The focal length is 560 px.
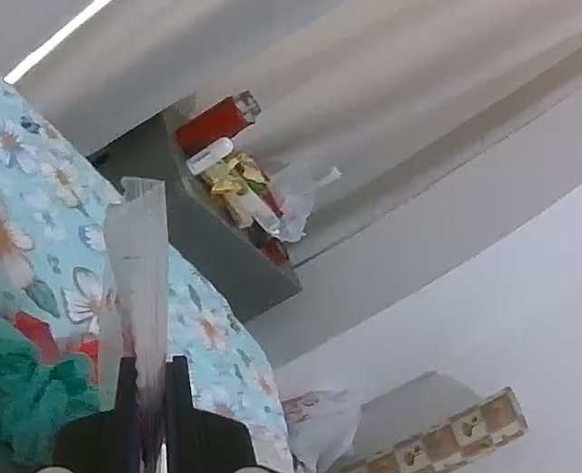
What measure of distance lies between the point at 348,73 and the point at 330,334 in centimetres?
70.9

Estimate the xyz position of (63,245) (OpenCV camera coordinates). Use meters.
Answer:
(-0.171, 0.007, 0.398)

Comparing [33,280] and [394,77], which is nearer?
[33,280]

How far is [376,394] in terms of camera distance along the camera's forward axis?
1.927 m

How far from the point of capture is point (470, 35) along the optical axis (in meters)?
1.443

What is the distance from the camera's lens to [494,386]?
182.5 centimetres

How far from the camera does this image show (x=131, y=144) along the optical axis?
120.9cm

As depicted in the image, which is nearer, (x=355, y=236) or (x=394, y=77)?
(x=394, y=77)

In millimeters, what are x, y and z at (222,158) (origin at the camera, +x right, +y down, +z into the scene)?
(-153, -177, 1256)

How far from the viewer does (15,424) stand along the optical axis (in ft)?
0.730

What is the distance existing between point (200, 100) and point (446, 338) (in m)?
1.098

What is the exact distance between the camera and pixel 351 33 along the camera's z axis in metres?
1.349

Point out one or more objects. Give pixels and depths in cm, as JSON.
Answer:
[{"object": "patterned box", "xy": [426, 451], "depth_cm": 162.2}, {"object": "grey shelf", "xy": [225, 242], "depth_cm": 122.3}]

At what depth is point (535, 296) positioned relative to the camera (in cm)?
178.5

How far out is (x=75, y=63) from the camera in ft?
3.369

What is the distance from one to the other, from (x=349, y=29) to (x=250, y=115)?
367 millimetres

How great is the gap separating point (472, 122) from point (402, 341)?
707mm

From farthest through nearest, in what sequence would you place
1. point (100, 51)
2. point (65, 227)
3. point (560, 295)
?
point (560, 295), point (100, 51), point (65, 227)
